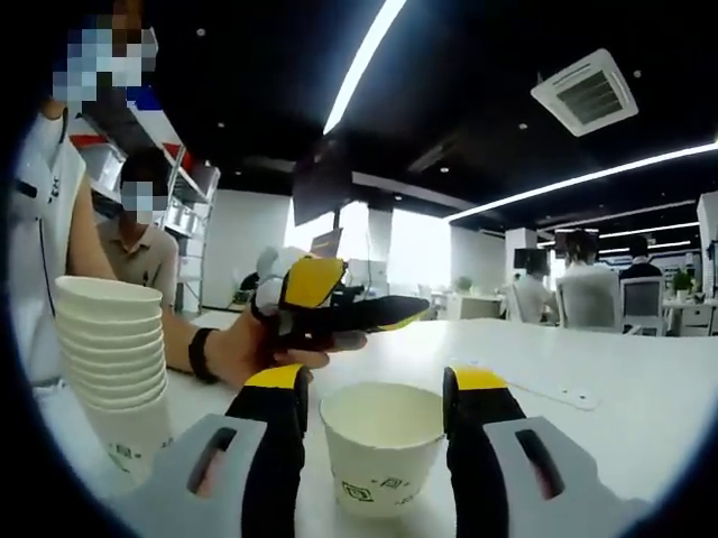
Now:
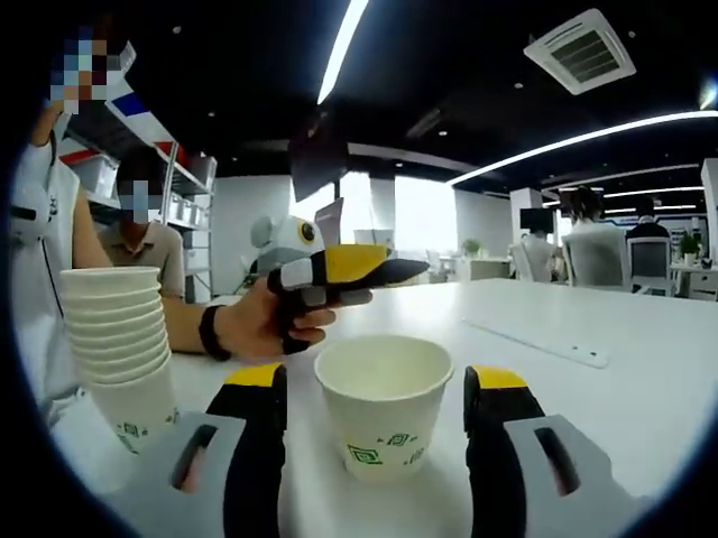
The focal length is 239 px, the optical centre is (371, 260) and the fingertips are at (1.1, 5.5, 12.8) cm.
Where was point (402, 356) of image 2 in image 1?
[400, 407]
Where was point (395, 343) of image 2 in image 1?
[394, 394]
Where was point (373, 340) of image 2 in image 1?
[372, 388]
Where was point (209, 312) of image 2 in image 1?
[201, 333]
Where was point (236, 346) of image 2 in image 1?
[223, 372]
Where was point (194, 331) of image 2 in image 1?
[184, 350]
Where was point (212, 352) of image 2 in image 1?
[199, 374]
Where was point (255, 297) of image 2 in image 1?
[245, 325]
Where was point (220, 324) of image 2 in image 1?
[210, 348]
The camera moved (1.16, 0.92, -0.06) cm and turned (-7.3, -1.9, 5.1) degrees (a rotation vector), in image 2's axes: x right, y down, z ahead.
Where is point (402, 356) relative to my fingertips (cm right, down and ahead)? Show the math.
Match in image 1: (400, 407)
Lens distortion: too large to triangulate
Estimated depth ≈ 13.1 cm
Right of the camera ≈ 1.8 cm
Down from the camera ≈ 5.7 cm
From the fingertips = (right, down, depth) - fingertips = (1.8, 5.7, 13.1) - (1.1, 5.5, 12.8) = (0.7, 0.2, 0.3) cm
Between the fingers? yes
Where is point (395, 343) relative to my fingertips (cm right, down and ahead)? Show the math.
Match in image 1: (394, 394)
Lens distortion: too large to triangulate
Estimated depth ≈ 13.3 cm
Right of the camera ≈ 1.4 cm
Down from the camera ≈ 4.9 cm
From the fingertips = (right, down, depth) - fingertips = (1.4, 4.9, 13.3) - (1.1, 5.5, 12.8) = (0.3, -0.6, 0.5) cm
Between the fingers? maybe
